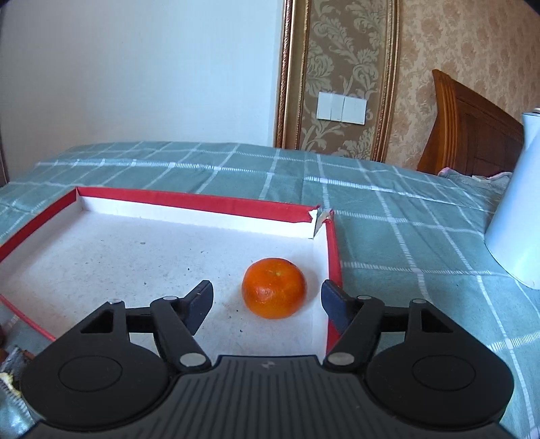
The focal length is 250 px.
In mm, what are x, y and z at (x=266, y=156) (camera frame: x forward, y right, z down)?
(495, -3, -138)

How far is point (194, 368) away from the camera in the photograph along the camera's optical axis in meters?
0.053

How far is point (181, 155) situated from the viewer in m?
0.483

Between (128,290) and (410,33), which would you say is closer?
(128,290)

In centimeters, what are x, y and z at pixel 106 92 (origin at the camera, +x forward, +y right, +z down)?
(64.9, -55.7, -45.6)

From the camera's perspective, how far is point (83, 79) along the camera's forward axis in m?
0.600

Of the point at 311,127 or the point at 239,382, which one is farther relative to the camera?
the point at 311,127

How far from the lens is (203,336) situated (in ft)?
0.511

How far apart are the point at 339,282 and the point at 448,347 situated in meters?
0.114

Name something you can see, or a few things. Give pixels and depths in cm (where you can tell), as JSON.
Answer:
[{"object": "white kettle", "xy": [516, 216]}, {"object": "round orange mandarin", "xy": [274, 288], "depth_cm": 16.1}]

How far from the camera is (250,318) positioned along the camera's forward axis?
0.172 m

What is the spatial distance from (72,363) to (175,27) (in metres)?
0.892

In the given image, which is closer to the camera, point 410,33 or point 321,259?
point 321,259

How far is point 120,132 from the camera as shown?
0.734 m

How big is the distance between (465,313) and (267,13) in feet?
2.945

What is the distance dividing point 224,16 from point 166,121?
1.337ft

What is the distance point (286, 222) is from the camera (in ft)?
0.839

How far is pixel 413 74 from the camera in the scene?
72.5 centimetres
